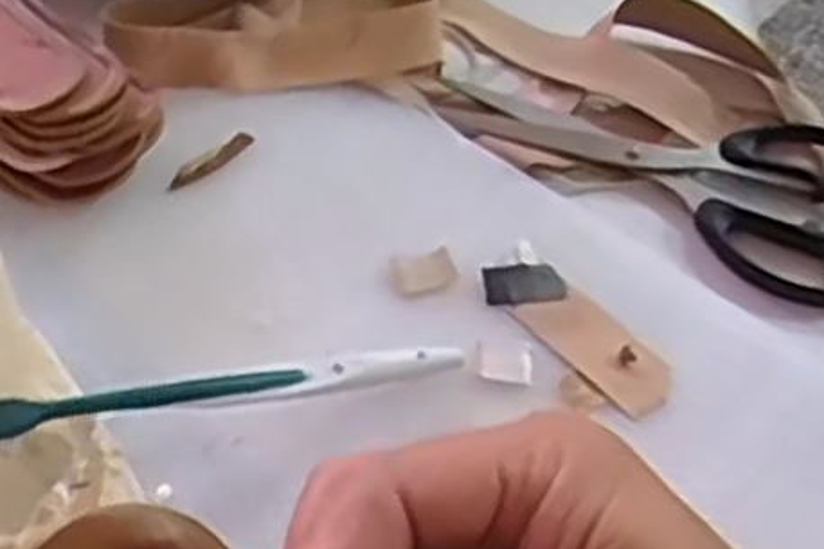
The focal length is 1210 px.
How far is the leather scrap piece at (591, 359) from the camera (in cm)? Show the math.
Opposite edges: (538, 302), (659, 408)
Physical size ~ 6.1 cm
Size in the image = sqrt((659 - 538)**2 + (408 - 302)**2) = 161 px
Depth = focal length * physical size / size in the image = 1210 * 6.1 / 161 = 45.8 cm
